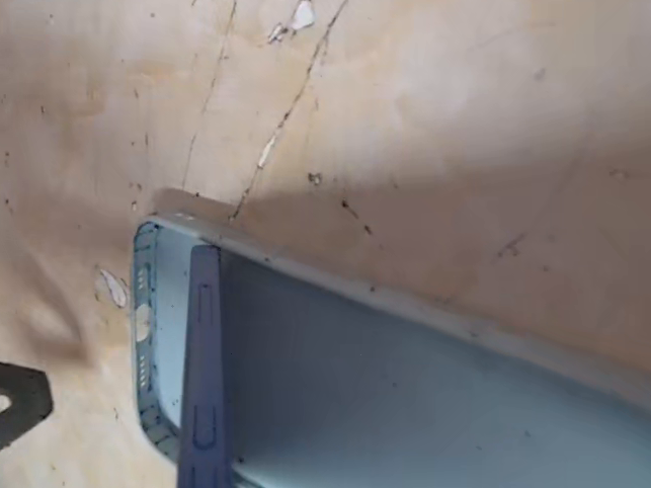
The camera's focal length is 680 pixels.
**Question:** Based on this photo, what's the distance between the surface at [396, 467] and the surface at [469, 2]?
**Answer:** 3.7 inches.

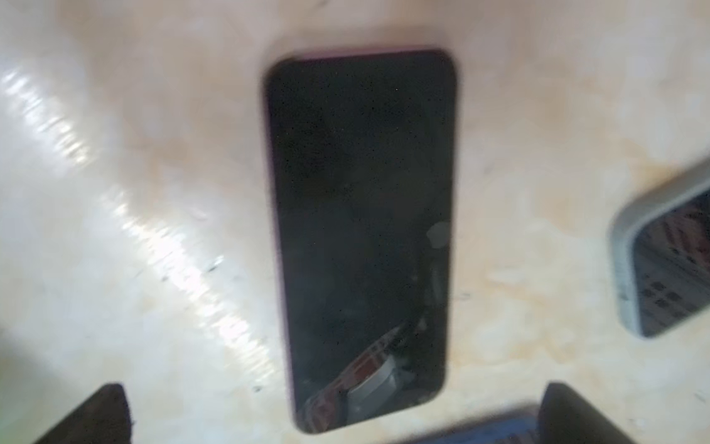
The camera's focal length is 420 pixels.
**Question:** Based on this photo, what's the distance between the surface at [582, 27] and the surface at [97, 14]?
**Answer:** 6.8 inches.

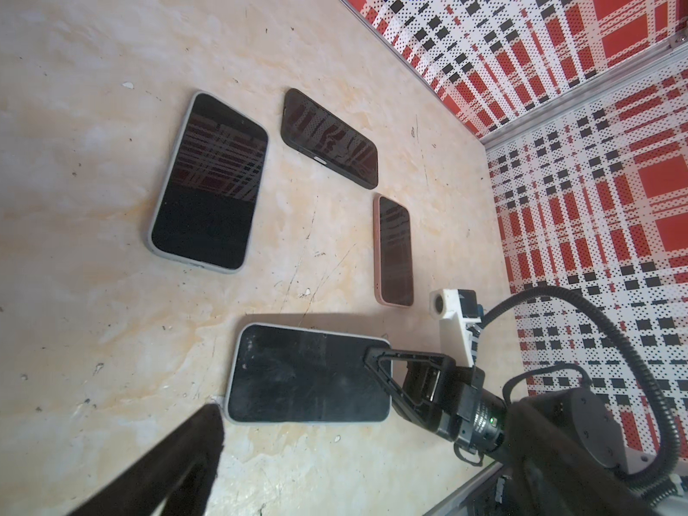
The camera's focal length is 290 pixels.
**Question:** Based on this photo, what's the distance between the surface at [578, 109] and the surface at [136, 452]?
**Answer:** 39.9 inches.

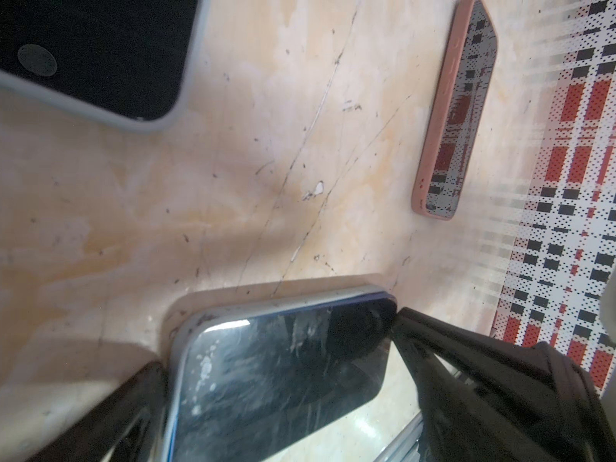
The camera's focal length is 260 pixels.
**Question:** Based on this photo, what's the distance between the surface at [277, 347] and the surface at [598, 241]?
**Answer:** 28.1 inches.

